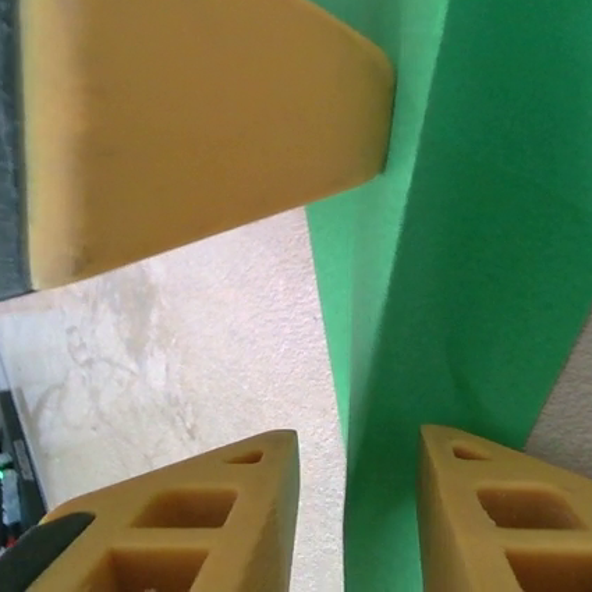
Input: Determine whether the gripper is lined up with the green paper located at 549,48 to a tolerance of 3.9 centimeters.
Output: No.
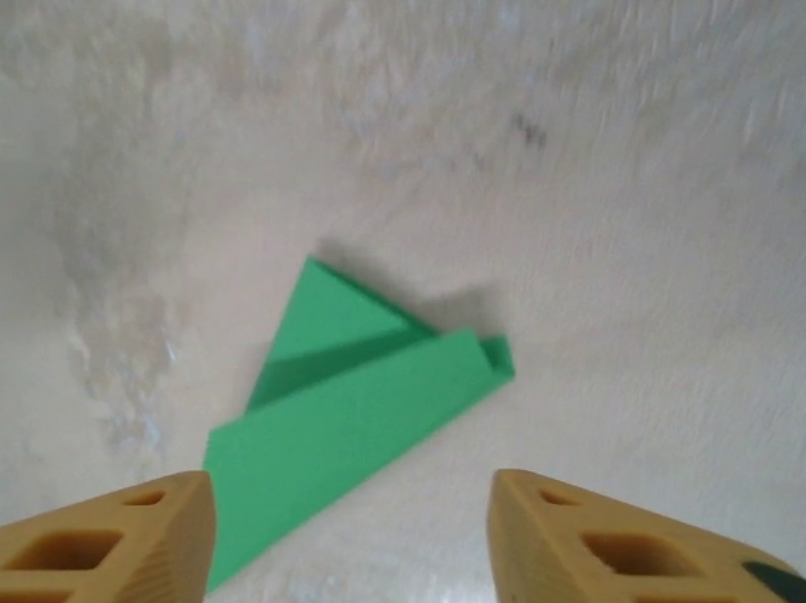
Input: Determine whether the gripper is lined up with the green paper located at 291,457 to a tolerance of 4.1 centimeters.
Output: No.
